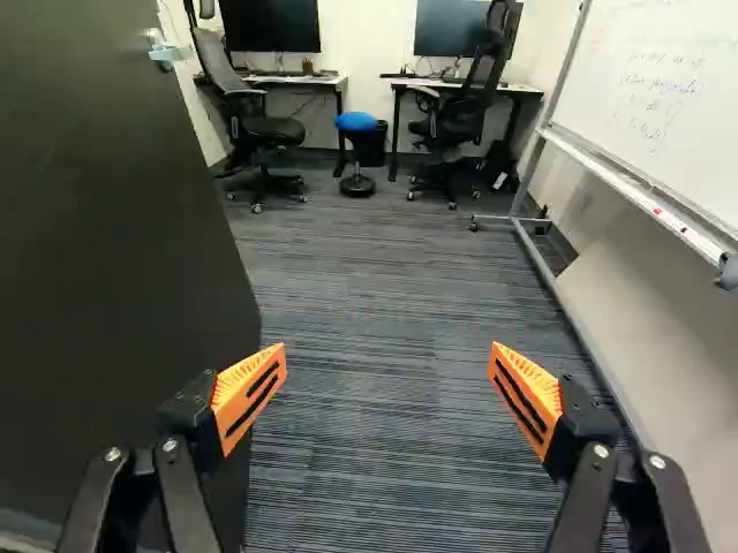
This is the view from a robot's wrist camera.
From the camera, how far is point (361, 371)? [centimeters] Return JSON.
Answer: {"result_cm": 114.4}
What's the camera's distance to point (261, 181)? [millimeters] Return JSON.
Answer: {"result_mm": 2277}
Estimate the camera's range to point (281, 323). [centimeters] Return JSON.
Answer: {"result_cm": 132.1}
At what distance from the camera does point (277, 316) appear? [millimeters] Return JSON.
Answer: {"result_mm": 1352}
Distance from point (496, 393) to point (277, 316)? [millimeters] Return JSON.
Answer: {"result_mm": 1045}
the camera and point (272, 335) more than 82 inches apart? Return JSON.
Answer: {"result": false}
